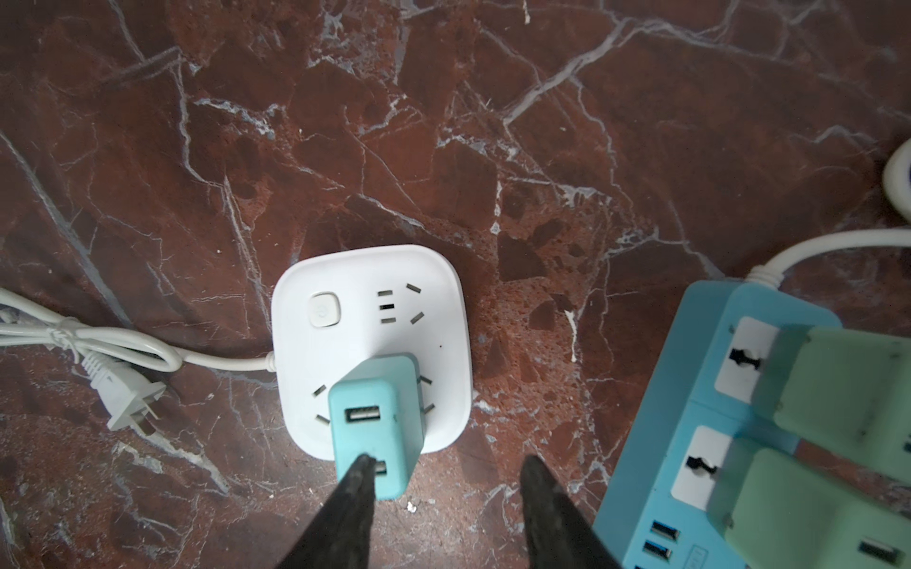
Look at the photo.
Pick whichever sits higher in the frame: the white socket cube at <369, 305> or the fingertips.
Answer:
the white socket cube at <369, 305>
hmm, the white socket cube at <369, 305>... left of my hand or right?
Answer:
left
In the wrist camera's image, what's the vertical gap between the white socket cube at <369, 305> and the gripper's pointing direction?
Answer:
up: 0.8 cm
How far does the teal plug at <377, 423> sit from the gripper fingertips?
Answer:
2.9 cm
